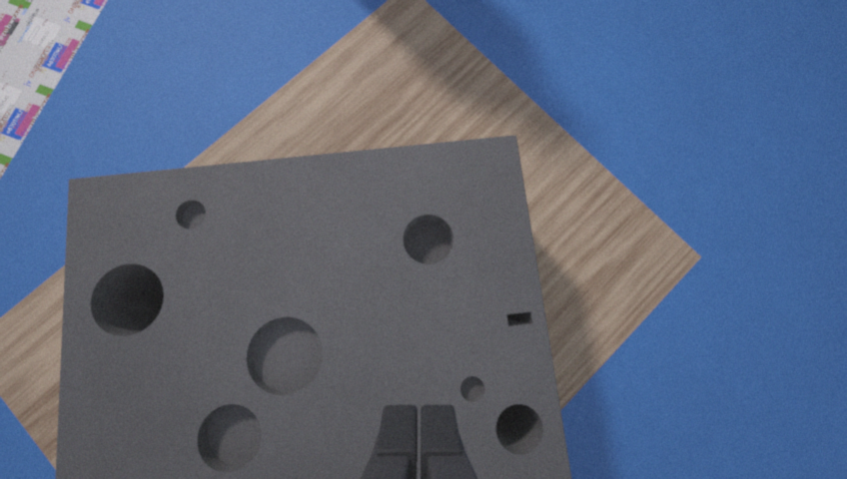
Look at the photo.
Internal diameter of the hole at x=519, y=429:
0.7 inches
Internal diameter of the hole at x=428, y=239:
0.8 inches
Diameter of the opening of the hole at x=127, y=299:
1.1 inches
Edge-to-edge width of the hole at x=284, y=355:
1.2 inches
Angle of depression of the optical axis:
80°
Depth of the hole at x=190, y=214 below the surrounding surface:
0.2 inches
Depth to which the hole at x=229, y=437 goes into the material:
0.3 inches
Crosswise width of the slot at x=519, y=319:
0.2 inches
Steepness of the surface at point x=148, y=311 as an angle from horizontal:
90°
